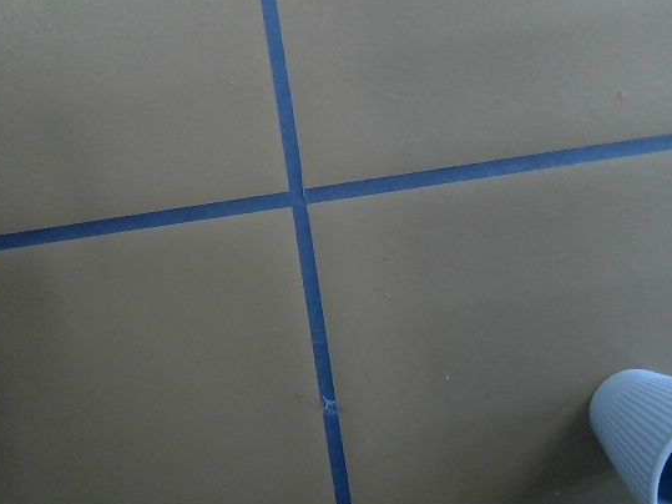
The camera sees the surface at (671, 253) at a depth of 36.1 centimetres.
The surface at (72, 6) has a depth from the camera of 36.8 centimetres.
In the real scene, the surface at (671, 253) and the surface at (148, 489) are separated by 36.4 centimetres, point to point.
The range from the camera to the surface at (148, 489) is 38.2 centimetres.
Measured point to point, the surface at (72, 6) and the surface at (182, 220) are 15.6 centimetres apart.
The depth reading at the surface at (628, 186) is 36.0 centimetres.
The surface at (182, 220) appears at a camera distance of 37.3 centimetres.
